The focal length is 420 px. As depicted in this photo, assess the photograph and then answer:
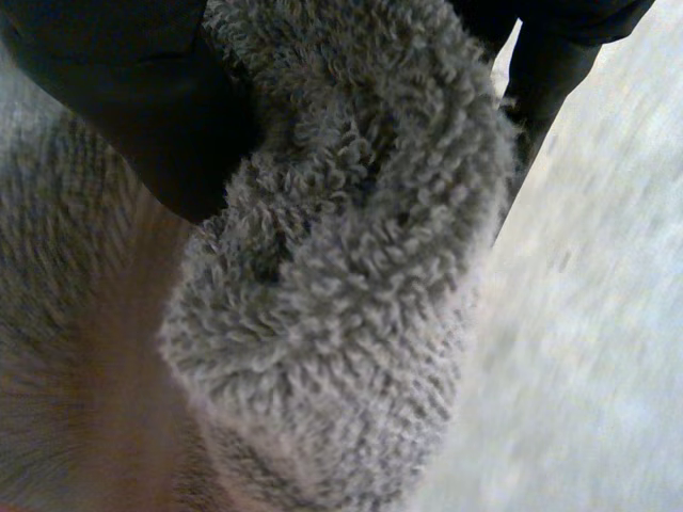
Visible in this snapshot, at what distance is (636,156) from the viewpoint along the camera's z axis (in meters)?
0.477

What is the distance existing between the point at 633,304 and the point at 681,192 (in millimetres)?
140

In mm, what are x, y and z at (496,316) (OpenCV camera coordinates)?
(179, 72, 473)

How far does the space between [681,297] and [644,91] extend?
240 mm

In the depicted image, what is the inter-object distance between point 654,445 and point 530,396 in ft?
0.502

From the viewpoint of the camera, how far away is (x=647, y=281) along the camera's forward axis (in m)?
0.476

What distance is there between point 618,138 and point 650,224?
0.106m

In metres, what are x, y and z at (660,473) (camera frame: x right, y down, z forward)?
(0.366, 0.251, 0.474)

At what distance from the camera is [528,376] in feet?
1.553

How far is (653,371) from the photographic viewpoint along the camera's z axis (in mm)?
475

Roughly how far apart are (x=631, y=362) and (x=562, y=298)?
0.354 feet

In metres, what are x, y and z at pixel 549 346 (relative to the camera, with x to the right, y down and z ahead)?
(0.239, 0.106, 0.474)

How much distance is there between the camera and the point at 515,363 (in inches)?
18.63

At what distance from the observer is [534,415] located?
1.551 feet

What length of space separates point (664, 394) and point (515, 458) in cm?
18.5

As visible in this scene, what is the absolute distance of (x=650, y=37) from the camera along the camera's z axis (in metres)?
0.479

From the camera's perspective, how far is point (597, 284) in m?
0.475

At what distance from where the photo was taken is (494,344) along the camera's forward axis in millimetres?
473
